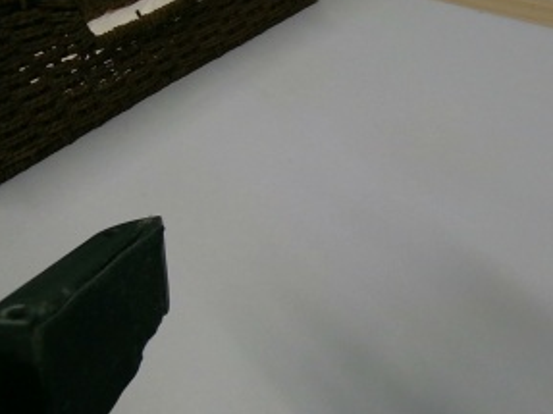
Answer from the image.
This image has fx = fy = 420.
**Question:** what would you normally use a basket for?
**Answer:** it's normally used for holding or storing things.

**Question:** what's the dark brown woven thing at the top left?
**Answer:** a wicker-style basket

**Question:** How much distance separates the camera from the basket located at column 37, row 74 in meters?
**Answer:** 0.331m.

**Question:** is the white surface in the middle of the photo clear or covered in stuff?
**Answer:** clear, nothing on it

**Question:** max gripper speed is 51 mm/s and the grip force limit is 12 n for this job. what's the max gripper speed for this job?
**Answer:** the max gripper speed is 51 mm/s.

